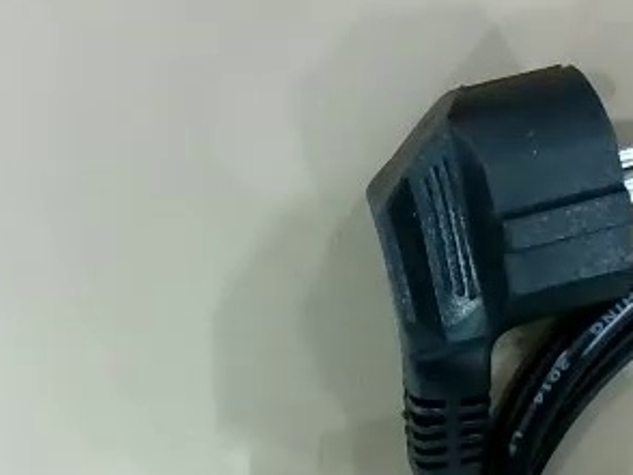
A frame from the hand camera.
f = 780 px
Query: i need the depth for the black plug at (x=511, y=237)
[metres]
Result: 0.102 m
Query: i need the depth for pixel (x=147, y=108)
[metres]
Result: 0.144 m
Query: i need the depth for pixel (x=201, y=231)
[metres]
Result: 0.146 m
Query: i need the depth for pixel (x=367, y=398)
[metres]
Result: 0.145 m
Query: i need the depth for pixel (x=72, y=256)
[metres]
Result: 0.154 m
Query: i need the depth for pixel (x=268, y=132)
[metres]
Result: 0.140 m
Query: I need to know if pixel (x=459, y=80) is closer than 0.3 m to the camera. Answer yes or no.
Result: yes
Query: Tell me how far into the scene pixel (x=304, y=338) sits, measured from the camera. [metres]
Result: 0.146 m
